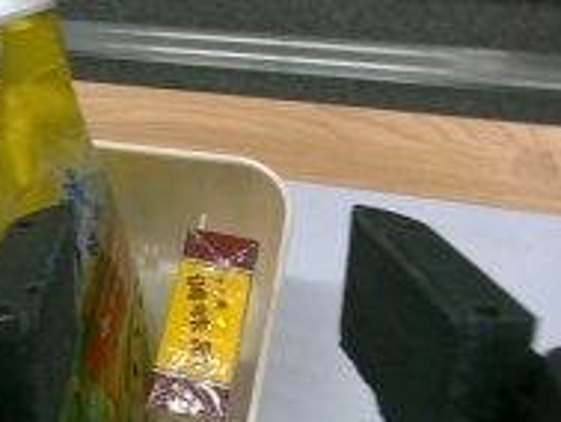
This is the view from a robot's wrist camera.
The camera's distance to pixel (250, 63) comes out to 122cm.
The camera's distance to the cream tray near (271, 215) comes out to 26cm.
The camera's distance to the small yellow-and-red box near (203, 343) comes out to 18cm.
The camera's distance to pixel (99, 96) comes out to 41cm.
